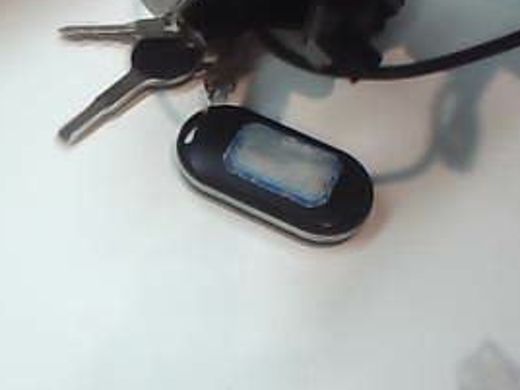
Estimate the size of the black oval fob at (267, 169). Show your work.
Actual size ≈ 6.8 cm
Opposite edges: (181, 130), (366, 215)
Size in pixels = √((366 - 181)² + (215 - 130)²) = 204 px
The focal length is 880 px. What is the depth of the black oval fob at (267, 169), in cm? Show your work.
Depth = focal length · actual size / size in pixels = 880 · 6.8 / 204 = 29.3 cm
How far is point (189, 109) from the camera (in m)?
0.32
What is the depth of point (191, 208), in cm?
29.7
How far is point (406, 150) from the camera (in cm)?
31.9
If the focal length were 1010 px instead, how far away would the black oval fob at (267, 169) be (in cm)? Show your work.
Depth = focal length · actual size / size in pixels = 1010 · 6.8 / 204 = 33.7 cm
